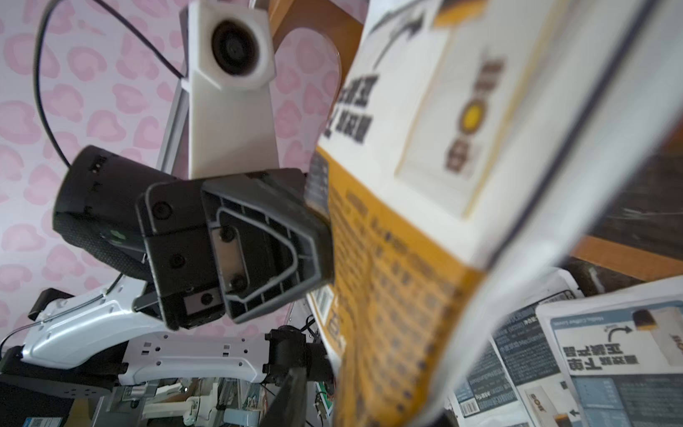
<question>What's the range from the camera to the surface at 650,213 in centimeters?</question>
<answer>About 21.4 cm.</answer>
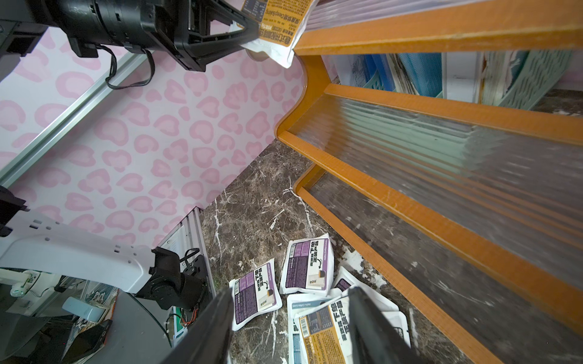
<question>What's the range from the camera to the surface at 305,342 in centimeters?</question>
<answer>About 29.7 cm.</answer>
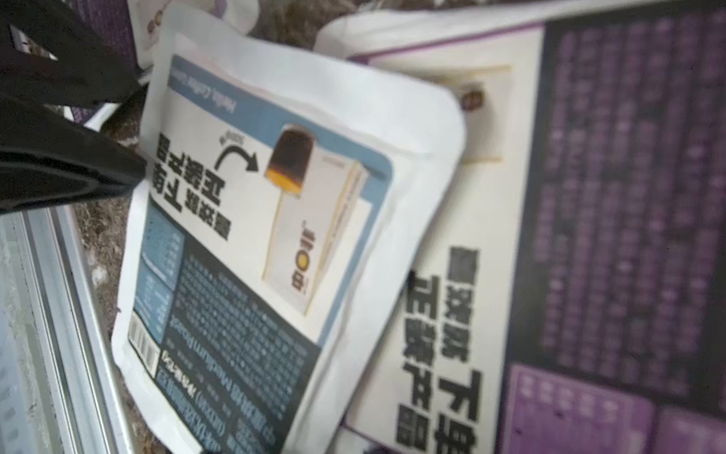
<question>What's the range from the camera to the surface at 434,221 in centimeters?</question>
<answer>About 9.0 cm.</answer>
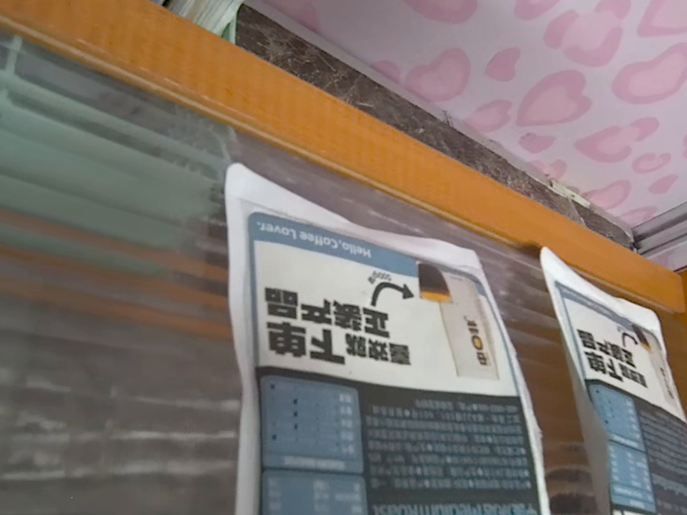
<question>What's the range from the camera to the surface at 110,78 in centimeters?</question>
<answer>About 14.1 cm.</answer>
